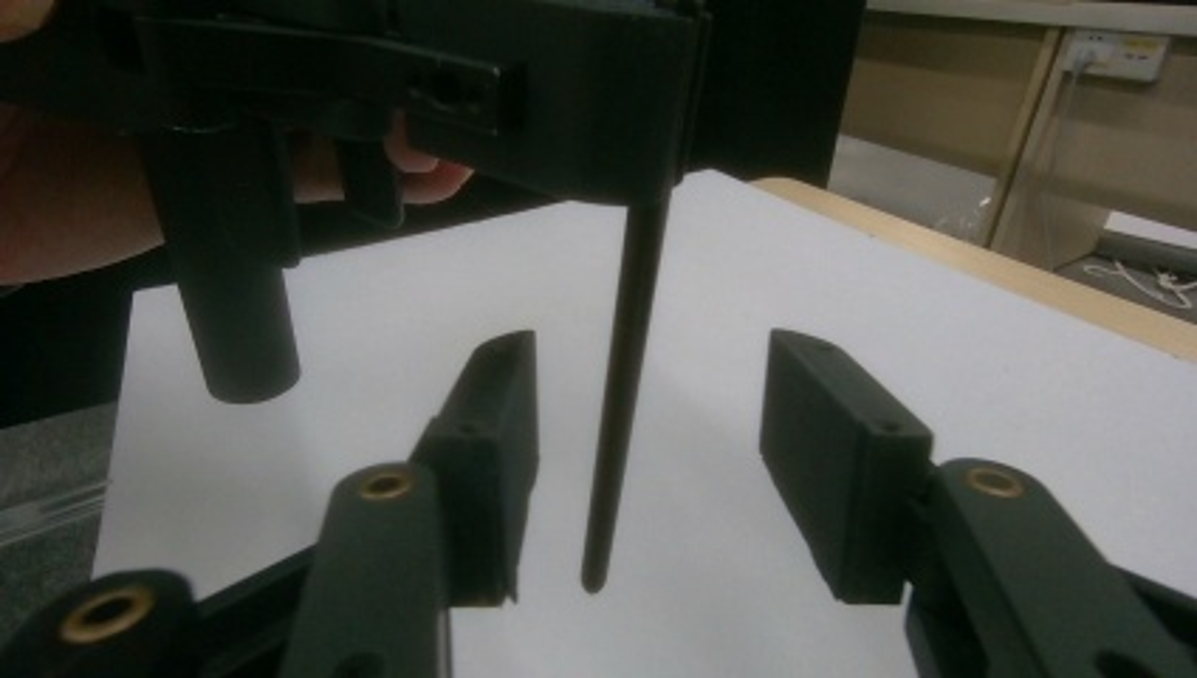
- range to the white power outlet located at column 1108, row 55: 119.9 cm
